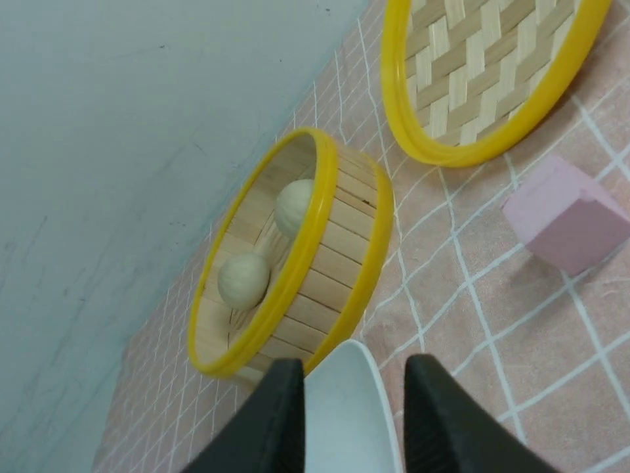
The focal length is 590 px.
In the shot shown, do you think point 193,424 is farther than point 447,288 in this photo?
Yes

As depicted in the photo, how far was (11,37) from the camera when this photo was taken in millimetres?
745

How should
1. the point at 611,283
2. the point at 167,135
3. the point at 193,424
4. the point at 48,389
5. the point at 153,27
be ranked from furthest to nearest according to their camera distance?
the point at 48,389 > the point at 167,135 > the point at 153,27 > the point at 193,424 > the point at 611,283

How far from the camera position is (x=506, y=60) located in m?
0.373

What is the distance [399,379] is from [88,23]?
2.015ft

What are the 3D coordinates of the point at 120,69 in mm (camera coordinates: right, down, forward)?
(-249, -213, 776)

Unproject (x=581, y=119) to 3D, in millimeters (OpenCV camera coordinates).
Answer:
(137, -60, 307)

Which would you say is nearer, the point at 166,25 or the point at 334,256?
the point at 334,256

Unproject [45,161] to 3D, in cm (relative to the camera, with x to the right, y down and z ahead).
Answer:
(-37.7, -10.5, 84.8)

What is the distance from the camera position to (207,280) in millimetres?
574

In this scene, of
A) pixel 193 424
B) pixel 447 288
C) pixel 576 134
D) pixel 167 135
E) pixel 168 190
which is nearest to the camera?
pixel 576 134

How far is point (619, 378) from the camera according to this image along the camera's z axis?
8.98 inches

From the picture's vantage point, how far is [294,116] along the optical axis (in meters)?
0.782

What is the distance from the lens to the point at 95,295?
1002mm

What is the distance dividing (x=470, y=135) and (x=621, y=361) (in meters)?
0.192

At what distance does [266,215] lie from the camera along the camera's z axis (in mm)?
593

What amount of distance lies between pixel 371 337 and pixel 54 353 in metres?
0.847

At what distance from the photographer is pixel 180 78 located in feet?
2.572

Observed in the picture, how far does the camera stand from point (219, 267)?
1.907 ft

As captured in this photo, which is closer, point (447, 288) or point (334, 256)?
point (447, 288)

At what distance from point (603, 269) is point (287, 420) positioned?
0.691 feet

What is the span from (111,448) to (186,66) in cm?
55.0

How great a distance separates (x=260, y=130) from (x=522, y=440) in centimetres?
64.8
